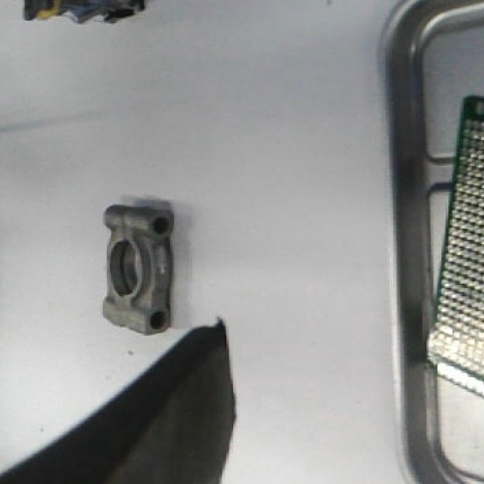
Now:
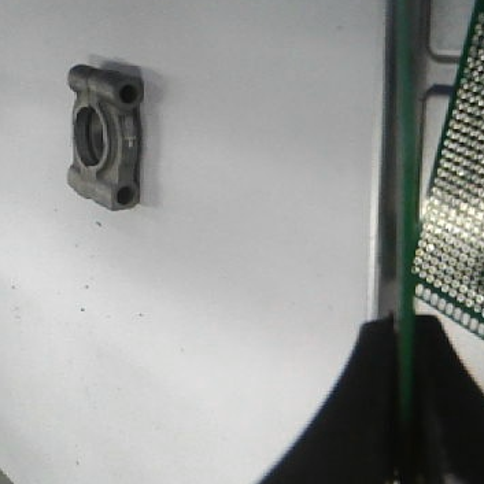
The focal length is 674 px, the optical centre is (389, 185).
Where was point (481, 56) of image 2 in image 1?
[472, 154]
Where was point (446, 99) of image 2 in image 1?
[446, 193]
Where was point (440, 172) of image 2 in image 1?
[448, 257]
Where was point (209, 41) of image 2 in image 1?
[232, 171]
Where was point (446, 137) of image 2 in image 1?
[450, 226]
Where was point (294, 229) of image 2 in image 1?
[320, 330]
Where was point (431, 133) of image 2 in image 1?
[437, 224]
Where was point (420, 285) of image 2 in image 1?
[442, 364]
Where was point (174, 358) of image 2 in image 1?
hidden
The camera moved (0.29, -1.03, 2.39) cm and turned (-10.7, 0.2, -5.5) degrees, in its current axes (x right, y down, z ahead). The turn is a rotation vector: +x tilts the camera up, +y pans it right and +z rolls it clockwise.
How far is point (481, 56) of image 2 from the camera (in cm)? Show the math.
In image 1: (472, 154)
Lens distortion: small
Without the rotation = (472, 154) rotated by (10.7, -0.2, 5.5) degrees = (480, 34)
Shift in y = 34 - 56 = -22 px
Pixels from centre = 34 - 185 = -151 px
Depth = (focal length · move down - pixels from centre · move ahead) / shift = (674 · (-1.03) - (-151) · 2.39) / (-22) = (-694.22 - (-360.89)) / (-22) = -333.33 / (-22) = 15.2 cm
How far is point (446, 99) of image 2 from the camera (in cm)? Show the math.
In image 1: (446, 193)
Lens distortion: small
Without the rotation = (446, 193) rotated by (10.7, -0.2, 5.5) degrees = (450, 72)
Shift in y = 72 - 99 = -27 px
Pixels from centre = 72 - 185 = -113 px
Depth = (focal length · move down - pixels from centre · move ahead) / shift = (674 · (-1.03) - (-113) · 2.39) / (-27) = (-694.22 - (-270.07)) / (-27) = -424.15 / (-27) = 15.7 cm
